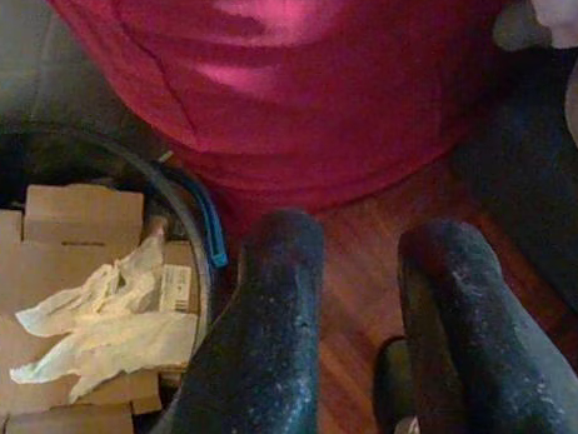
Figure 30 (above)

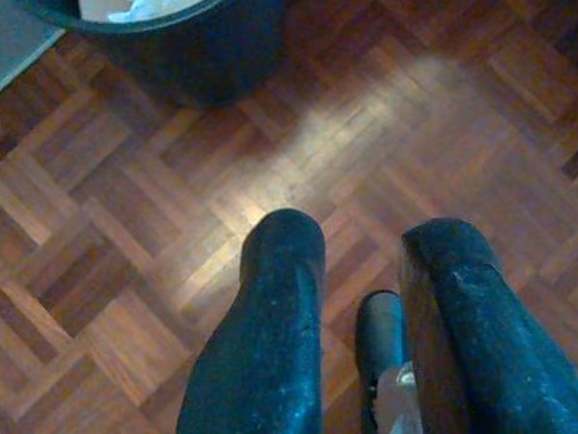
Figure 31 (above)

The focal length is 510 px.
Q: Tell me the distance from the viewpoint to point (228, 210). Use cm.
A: around 66.8 centimetres
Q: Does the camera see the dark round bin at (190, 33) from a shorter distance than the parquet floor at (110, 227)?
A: yes
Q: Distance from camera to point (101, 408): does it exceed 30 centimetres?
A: yes
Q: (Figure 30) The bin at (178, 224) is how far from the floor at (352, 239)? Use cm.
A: around 25.2 centimetres
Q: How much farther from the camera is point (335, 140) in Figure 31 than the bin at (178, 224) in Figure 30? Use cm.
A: 18.2 centimetres
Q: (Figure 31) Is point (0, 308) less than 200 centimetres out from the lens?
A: yes
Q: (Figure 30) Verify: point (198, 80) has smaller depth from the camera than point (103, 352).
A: yes
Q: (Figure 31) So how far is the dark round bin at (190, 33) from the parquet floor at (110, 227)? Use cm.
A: around 33.5 centimetres
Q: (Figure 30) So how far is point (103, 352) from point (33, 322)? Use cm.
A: around 7.9 centimetres
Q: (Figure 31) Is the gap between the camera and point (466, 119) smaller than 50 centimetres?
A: no
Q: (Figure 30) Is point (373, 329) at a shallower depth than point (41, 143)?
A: no
